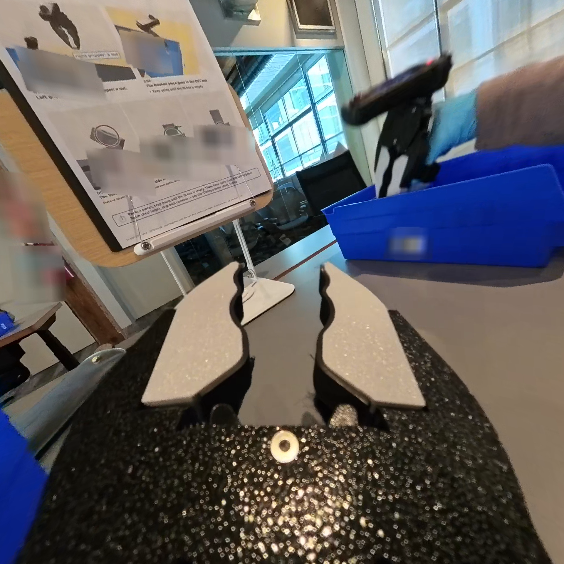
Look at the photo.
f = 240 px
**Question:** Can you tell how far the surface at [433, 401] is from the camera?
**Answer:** 6.2 cm

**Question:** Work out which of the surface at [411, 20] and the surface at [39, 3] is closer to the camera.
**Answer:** the surface at [39, 3]

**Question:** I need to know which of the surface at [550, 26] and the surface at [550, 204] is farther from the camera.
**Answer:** the surface at [550, 26]

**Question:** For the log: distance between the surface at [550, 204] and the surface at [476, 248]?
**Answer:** 7.3 cm

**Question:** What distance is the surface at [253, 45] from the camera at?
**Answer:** 264.9 cm

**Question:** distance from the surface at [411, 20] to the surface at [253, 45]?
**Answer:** 217.1 cm

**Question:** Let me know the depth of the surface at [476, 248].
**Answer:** 27.0 cm

